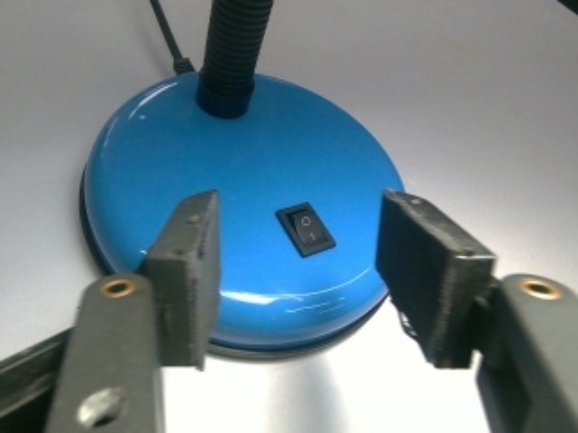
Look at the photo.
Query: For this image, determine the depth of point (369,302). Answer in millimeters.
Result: Its depth is about 144mm.
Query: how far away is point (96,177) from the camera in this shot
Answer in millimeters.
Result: Its depth is about 138mm.
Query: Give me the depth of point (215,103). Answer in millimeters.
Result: Approximately 165mm.
